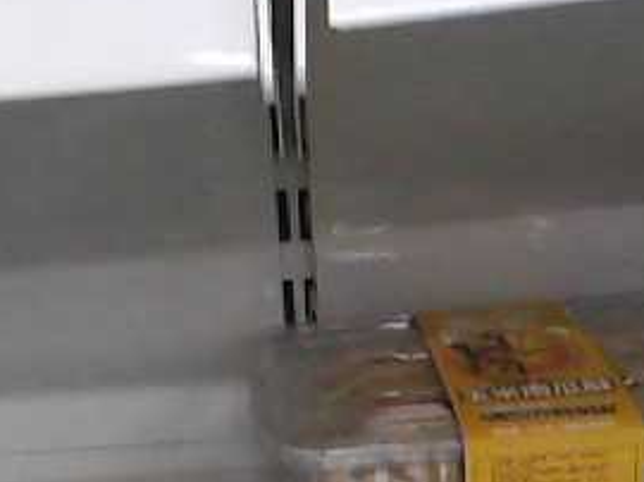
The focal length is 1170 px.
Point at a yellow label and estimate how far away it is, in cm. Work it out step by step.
Pixel: (552, 430)
Opposite edges: (466, 460), (642, 429)
Size in pixels = sqrt((642 - 466)**2 + (460 - 429)**2) = 179 px
True size ~ 7.1 cm
Distance = focal length * true size / size in pixels = 1170 * 7.1 / 179 = 46.4 cm
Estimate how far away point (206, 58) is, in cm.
26.1
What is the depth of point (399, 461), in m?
0.495
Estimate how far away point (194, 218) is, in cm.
62.0
